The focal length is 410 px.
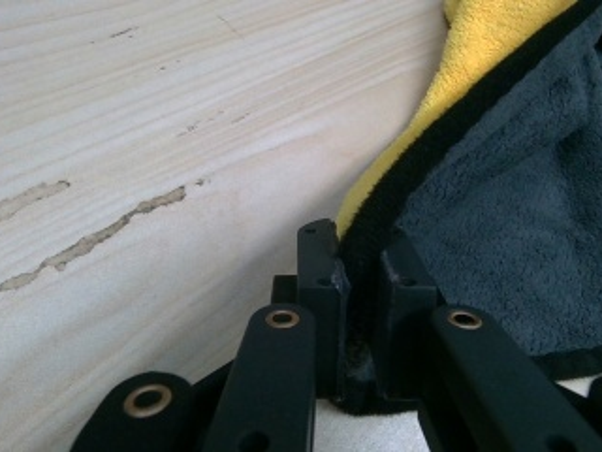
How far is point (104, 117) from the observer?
0.153 metres

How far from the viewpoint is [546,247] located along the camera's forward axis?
0.163 m

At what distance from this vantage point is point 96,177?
141 millimetres

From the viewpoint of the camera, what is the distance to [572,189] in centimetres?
18.0

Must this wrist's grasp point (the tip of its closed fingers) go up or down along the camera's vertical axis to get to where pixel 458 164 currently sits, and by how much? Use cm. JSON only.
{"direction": "up", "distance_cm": 3.2}

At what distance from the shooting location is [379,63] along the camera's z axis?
20.1 cm

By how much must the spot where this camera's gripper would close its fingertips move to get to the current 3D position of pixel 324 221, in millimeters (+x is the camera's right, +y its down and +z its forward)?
(-6, -9, 1)

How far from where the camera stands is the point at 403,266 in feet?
0.276

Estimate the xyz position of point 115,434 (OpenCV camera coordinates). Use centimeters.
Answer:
(-2.3, 2.6, 5.2)

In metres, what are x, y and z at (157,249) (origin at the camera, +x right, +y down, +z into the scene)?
(-0.047, 0.008, 0.134)

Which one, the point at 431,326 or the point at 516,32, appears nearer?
the point at 431,326

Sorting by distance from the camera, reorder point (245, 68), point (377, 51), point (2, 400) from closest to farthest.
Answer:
point (2, 400), point (245, 68), point (377, 51)

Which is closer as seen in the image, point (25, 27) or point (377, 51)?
point (25, 27)

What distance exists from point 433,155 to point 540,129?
0.284 feet

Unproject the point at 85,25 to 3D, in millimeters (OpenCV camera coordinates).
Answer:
(-91, -85, 174)

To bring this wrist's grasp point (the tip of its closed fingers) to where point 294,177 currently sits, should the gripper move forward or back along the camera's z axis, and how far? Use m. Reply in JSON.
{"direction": "forward", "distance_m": 0.045}

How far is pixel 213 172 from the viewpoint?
152 mm

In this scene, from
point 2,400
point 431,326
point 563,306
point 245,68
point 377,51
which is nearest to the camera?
point 431,326

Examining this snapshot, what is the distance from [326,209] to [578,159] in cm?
12.4

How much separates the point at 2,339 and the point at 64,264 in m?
0.025

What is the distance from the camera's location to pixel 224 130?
0.162 m

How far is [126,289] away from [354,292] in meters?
0.073

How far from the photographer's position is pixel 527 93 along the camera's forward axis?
17.1cm

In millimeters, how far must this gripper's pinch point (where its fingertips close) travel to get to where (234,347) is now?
46

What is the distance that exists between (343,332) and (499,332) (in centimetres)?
2.8

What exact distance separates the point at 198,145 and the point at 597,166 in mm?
175

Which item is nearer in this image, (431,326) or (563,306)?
(431,326)
